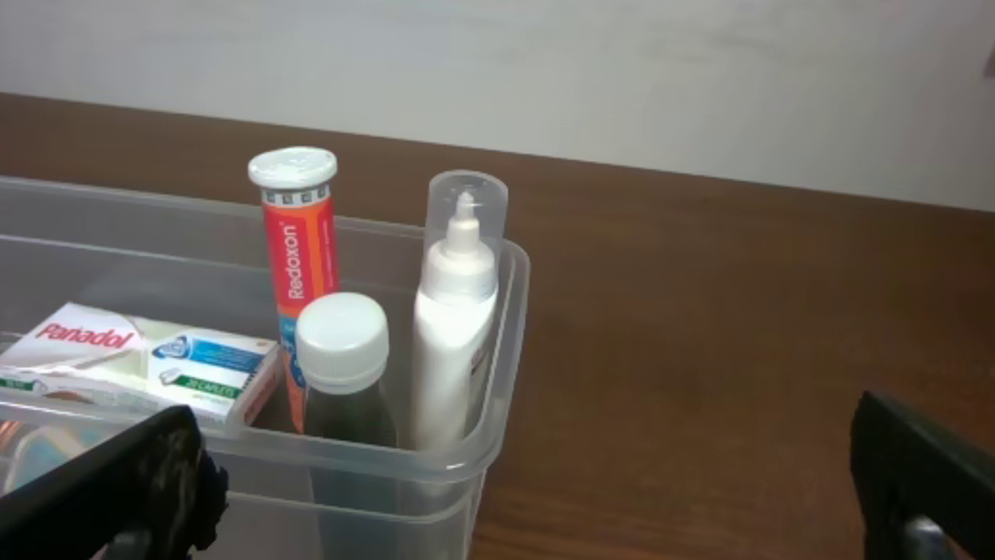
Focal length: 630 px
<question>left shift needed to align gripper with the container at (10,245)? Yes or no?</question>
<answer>yes</answer>
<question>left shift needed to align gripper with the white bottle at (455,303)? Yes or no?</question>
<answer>yes</answer>
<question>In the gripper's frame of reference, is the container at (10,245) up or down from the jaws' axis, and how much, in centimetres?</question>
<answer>down: 8.0</answer>
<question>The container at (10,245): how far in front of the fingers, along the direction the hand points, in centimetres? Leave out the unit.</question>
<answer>21.4</answer>
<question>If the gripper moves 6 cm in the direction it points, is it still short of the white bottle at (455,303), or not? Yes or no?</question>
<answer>yes</answer>
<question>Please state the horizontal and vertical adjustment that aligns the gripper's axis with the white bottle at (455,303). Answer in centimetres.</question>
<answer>left: 1.9, down: 6.0</answer>
